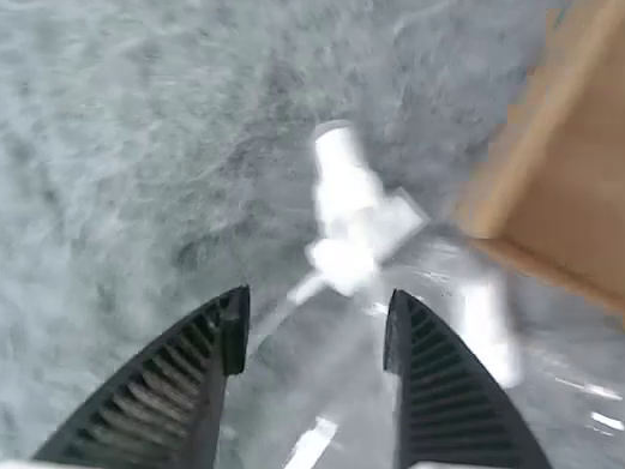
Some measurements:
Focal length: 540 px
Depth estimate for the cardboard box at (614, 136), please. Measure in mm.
Around 209 millimetres.
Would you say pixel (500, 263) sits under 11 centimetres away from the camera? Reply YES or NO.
NO
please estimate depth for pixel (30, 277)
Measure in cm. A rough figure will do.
Approximately 24 centimetres.
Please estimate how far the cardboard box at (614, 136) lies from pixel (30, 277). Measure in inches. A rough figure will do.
Around 10 inches.
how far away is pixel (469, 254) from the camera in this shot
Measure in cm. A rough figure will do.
It's roughly 22 centimetres from the lens.
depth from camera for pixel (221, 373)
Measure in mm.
It's about 114 millimetres away.
